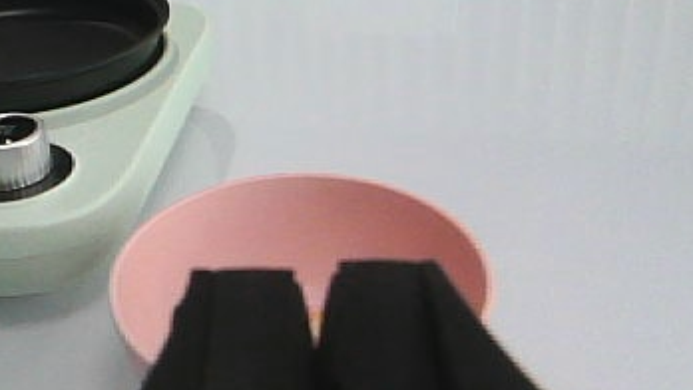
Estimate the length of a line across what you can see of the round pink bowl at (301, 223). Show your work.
True span: about 12.9 cm
Edge pixels: (110, 284), (464, 230)
Span in pixels = sqrt((464 - 110)^2 + (284 - 230)^2) = 358 px
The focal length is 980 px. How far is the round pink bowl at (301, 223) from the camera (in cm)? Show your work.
Distance = focal length * true span / span in pixels = 980 * 12.9 / 358 = 35.3 cm
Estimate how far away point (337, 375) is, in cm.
9.4
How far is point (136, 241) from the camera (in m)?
0.354
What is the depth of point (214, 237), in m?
0.381
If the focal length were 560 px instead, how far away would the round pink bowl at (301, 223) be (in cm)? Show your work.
Distance = focal length * true span / span in pixels = 560 * 12.9 / 358 = 20.2 cm
